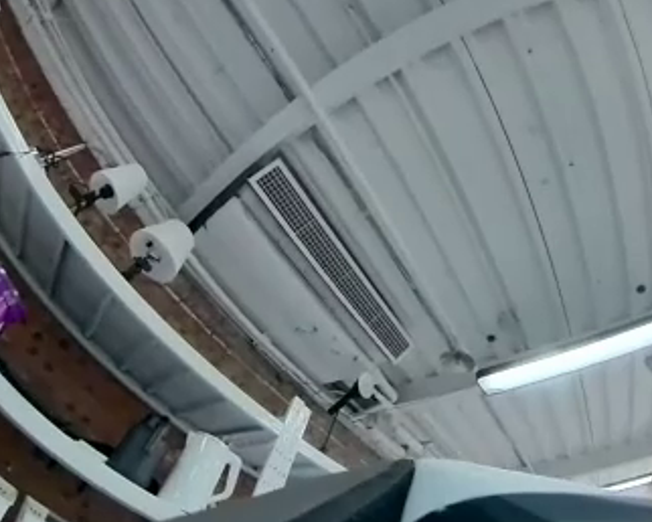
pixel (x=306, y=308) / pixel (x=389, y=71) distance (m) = 1.21
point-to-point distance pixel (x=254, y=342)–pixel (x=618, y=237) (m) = 2.26
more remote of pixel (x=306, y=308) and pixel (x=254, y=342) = pixel (x=254, y=342)
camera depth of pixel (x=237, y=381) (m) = 1.75
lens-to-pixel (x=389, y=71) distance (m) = 1.21
